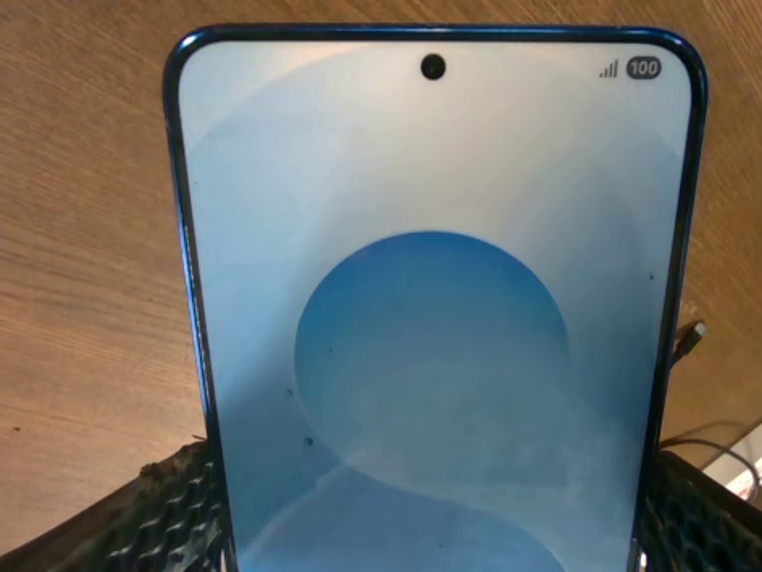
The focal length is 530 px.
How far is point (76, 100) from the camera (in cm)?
18.4
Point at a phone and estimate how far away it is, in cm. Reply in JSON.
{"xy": [436, 175], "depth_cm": 7.9}
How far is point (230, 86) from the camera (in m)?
0.075
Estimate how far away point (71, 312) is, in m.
0.228
